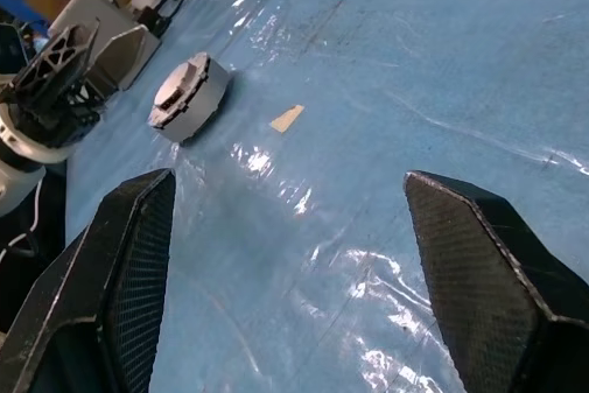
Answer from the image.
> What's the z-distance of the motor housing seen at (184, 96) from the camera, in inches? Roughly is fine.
approx. 17 inches
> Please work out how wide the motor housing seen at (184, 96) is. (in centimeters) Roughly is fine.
approx. 9 centimeters
